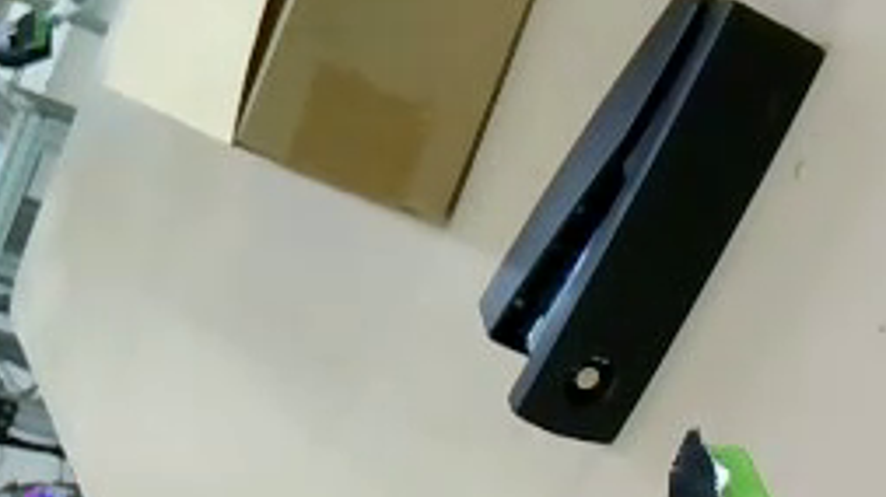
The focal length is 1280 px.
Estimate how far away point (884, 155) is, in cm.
27.9
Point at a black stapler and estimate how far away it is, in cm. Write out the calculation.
Location: (621, 246)
Opposite edges: (524, 414), (751, 11)
Size in pixels = √((751 − 524)² + (414 − 11)²) = 463 px
True size ≈ 12.0 cm
Distance = focal length × true size ÷ size in pixels = 1280 × 12.0 ÷ 463 = 33.2 cm
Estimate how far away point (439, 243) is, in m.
0.463
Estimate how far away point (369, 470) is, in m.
0.444
